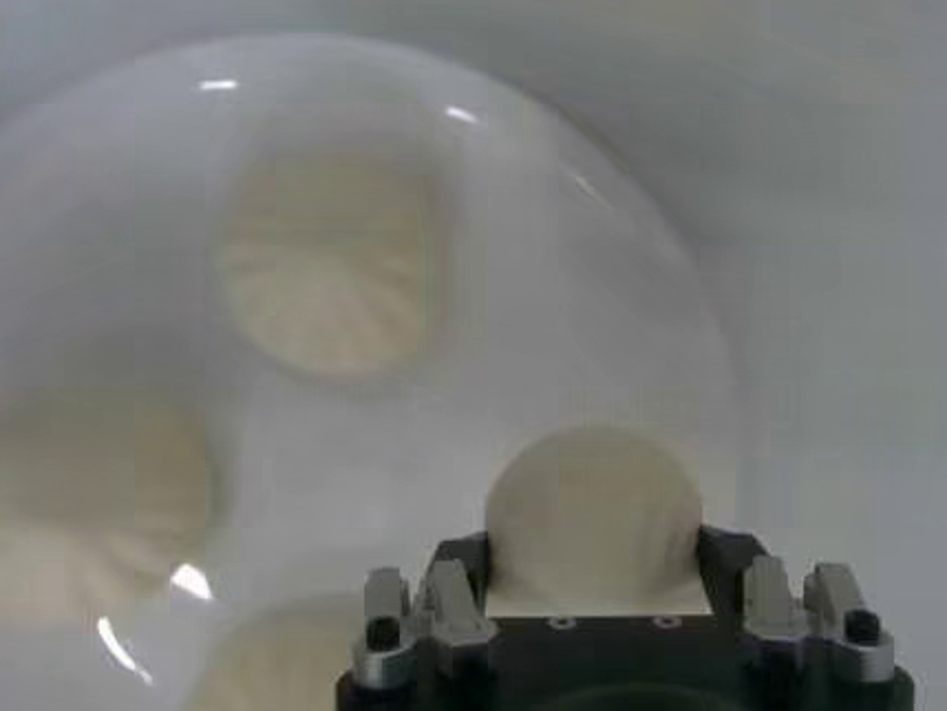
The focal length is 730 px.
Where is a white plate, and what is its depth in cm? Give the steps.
Location: (40, 285)
Opposite edges: (101, 79), (326, 590)
Size in the image = sqrt((326 - 101)**2 + (590 - 79)**2) = 558 px
Real size ~ 19.4 cm
Depth = focal length * real size / size in the image = 730 * 19.4 / 558 = 25.4 cm
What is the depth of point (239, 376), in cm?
26.7
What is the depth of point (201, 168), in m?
0.253
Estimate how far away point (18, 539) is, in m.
0.248
